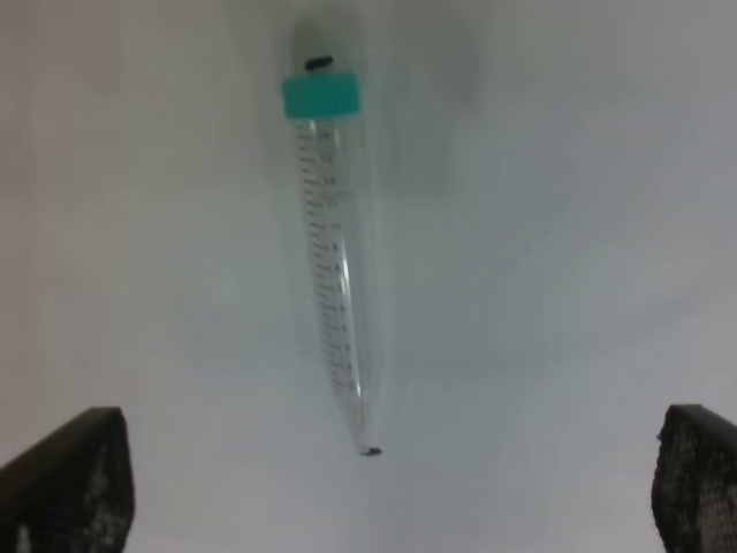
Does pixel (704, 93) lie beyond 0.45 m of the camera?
no
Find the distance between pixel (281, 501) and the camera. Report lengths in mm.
247 mm
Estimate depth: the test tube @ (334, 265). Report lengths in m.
0.221 m
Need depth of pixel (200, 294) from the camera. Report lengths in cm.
22.7 cm
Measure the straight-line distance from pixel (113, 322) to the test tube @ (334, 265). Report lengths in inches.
3.0 in
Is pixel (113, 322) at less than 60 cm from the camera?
yes
